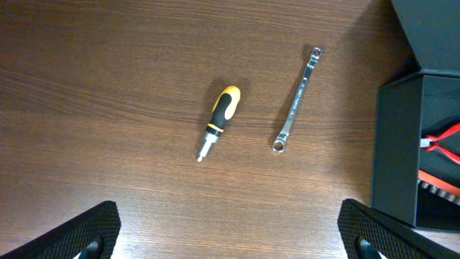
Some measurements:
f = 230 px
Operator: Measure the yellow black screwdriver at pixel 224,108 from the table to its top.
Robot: 0.031 metres
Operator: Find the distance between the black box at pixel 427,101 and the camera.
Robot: 0.346 metres
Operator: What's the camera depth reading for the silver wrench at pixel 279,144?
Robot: 0.350 metres
